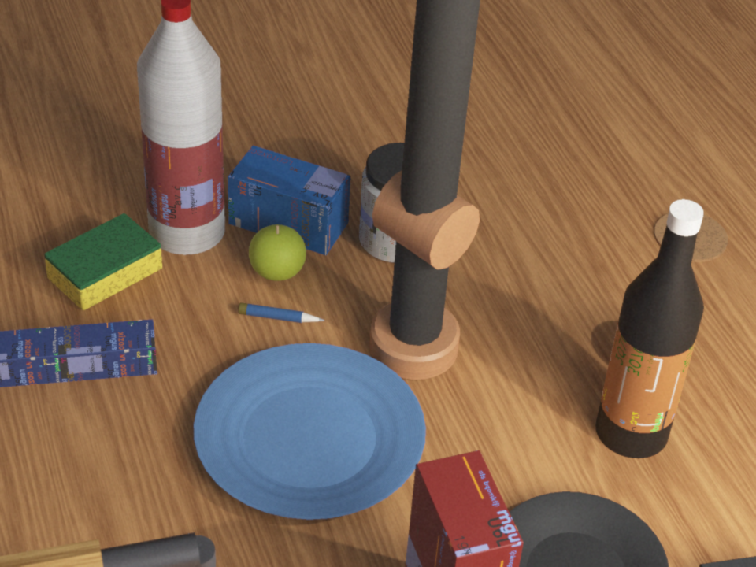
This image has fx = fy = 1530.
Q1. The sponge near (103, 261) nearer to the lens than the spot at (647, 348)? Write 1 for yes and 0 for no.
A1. 0

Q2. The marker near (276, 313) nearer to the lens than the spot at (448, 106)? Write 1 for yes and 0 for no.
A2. 0

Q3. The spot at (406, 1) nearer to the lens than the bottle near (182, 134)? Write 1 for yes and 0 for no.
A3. 0

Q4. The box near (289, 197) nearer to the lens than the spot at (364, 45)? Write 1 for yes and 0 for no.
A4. 1

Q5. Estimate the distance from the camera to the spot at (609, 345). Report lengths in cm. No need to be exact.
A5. 167

